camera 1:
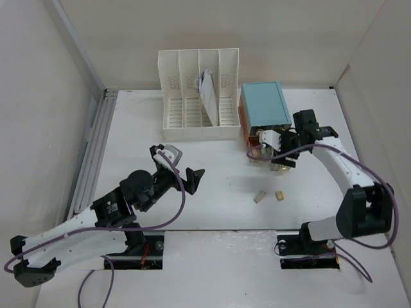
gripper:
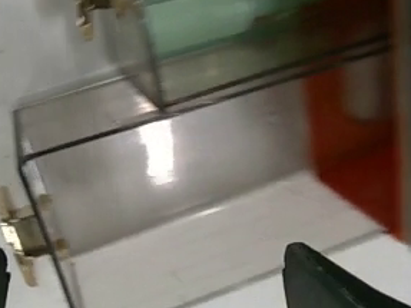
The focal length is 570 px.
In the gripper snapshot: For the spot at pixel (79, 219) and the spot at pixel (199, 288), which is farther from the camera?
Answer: spot at pixel (79, 219)
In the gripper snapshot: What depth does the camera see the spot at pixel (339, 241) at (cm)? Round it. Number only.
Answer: 23
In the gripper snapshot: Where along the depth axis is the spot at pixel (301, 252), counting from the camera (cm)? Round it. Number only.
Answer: 14
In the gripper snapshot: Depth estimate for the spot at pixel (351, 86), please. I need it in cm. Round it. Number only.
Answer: 28
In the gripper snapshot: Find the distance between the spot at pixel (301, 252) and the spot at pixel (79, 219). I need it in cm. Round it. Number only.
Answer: 14
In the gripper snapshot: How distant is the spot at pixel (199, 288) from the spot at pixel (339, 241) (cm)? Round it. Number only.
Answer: 6
